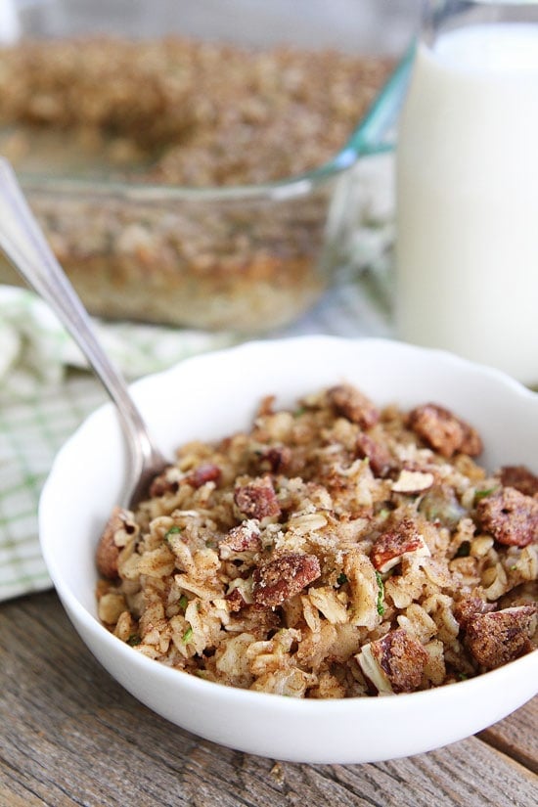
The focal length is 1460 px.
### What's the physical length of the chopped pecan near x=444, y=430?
Looks like 0.020 m.

